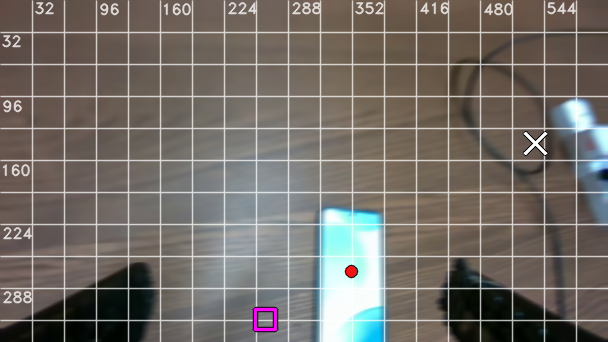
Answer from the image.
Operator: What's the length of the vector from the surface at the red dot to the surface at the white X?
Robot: Somewhere around 15.5 inches.
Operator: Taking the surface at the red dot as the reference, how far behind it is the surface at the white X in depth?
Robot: The surface at the white X is 6.5 inches farther back.
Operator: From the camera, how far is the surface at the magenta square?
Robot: It's roughly 11.7 inches from the lens.
